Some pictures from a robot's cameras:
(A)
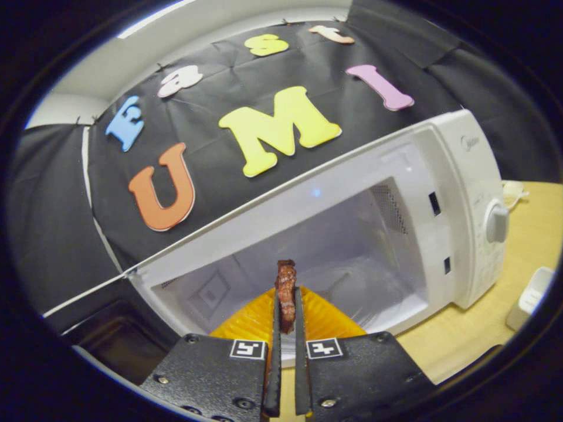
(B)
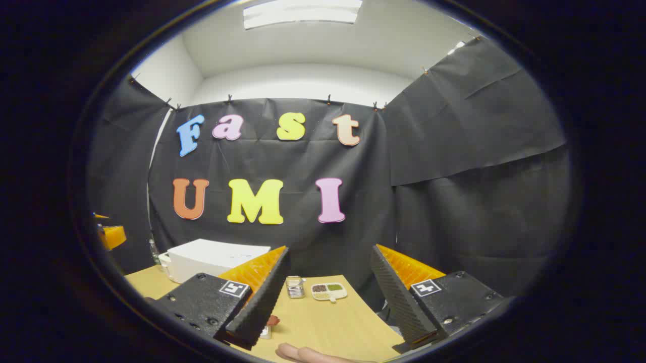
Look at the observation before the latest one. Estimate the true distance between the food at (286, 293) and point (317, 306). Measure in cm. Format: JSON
{"value_cm": 2.7}
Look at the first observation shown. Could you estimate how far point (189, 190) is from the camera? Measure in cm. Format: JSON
{"value_cm": 57.7}
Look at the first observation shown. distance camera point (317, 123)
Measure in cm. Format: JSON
{"value_cm": 56.1}
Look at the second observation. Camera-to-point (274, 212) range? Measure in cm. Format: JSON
{"value_cm": 93.3}
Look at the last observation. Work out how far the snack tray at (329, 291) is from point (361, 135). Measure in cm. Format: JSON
{"value_cm": 113.0}
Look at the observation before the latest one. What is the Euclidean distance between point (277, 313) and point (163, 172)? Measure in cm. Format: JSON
{"value_cm": 67.6}
